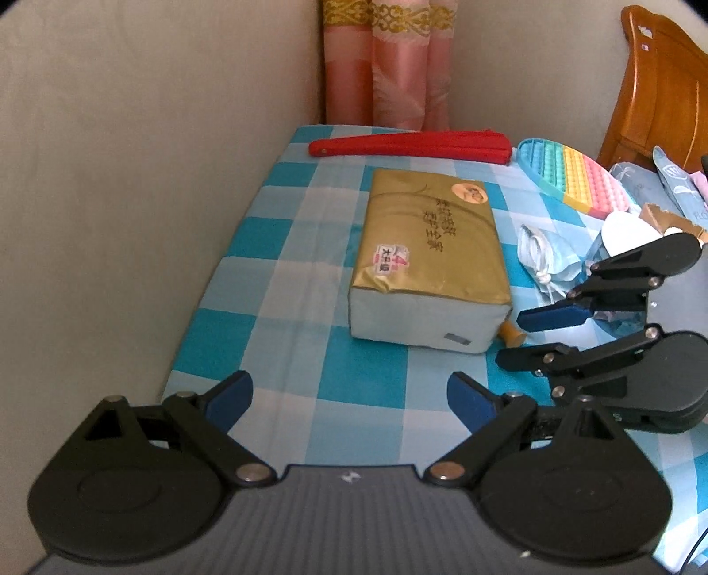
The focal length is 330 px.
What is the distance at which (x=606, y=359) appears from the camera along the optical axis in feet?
0.41

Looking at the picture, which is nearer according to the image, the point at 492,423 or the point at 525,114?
the point at 492,423

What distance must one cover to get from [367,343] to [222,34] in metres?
0.28

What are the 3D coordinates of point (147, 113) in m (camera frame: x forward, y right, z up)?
(0.148, -0.122, 0.111)

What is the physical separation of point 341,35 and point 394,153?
284 mm

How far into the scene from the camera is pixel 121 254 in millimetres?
156

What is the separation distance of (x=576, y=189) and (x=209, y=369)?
1.549 ft

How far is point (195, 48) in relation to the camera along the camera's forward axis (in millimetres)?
170

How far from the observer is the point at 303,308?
9.74 inches

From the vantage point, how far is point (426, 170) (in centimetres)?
37.6

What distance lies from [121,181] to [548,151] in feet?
1.81

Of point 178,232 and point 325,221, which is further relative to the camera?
point 325,221

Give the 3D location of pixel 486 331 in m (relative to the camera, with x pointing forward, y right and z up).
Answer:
(0.199, 0.085, -0.021)

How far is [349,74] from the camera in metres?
0.50

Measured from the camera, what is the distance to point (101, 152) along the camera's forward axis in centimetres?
12.2

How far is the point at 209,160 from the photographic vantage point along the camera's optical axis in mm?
236

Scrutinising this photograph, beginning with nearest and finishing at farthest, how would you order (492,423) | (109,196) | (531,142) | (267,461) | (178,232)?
(492,423) → (109,196) → (267,461) → (178,232) → (531,142)

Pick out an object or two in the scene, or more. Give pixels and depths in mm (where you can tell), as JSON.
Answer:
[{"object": "tissue pack", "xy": [425, 261], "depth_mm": 192}, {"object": "wall", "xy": [133, 177], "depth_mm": 153}, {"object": "cone", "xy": [517, 342]}]
